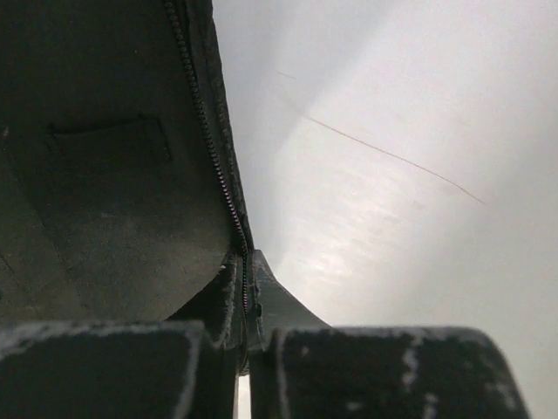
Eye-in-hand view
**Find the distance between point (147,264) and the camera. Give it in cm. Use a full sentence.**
Measured from the camera, point (147,264) is 16.9cm away.

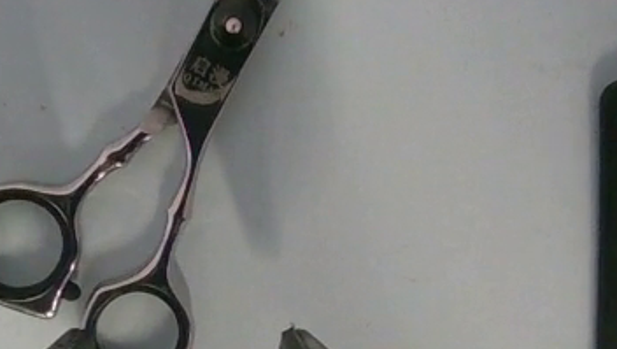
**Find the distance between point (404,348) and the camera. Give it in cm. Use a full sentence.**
Measured from the camera, point (404,348) is 17.2cm away.

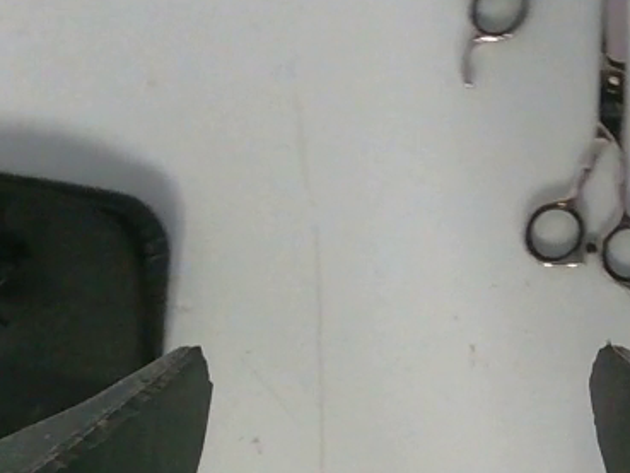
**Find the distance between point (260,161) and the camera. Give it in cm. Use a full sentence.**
Measured from the camera, point (260,161) is 32.9cm away.

